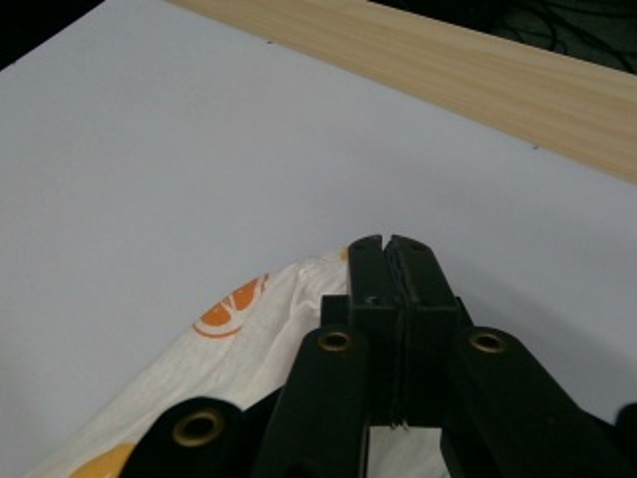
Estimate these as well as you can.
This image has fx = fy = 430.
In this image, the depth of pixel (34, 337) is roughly 9 inches.
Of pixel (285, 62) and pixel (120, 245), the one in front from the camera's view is pixel (120, 245).
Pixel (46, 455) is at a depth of 7 inches.
